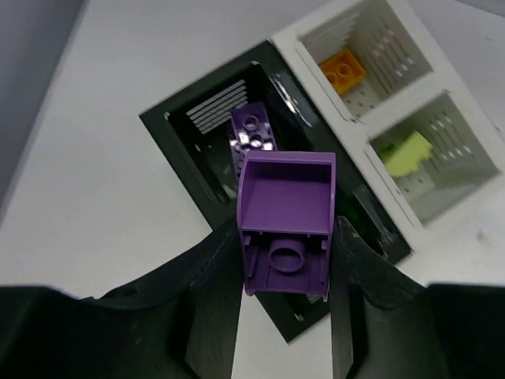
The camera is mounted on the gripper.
(1) Measuring x from the photo's centre, increasing to the left, is the lime brick located at 407,154's horizontal error positive or negative?
Solution: negative
(2) Moving at the same steady speed straight from the camera, which could the gripper reach last, the orange brick located at 342,69 or the purple brick located at 285,205?
Solution: the orange brick
(3) If someone wrongly assumed the lime brick located at 407,154 and the purple brick located at 285,205 were equally far from the camera, would they underestimate or overestimate how big the lime brick located at 407,154 is compared with the purple brick located at 285,205?
Solution: underestimate
(4) If sunlight bounced off a mirror at the purple brick located at 285,205 and landed on the lime brick located at 407,154, which way in the frame would the reflected light travel, left or right?
Solution: right
(5) In OpenGL-style texture coordinates with v = 0 at the bottom of the image, which has the greater v, the orange brick located at 342,69 or the purple brick located at 285,205?
Solution: the orange brick
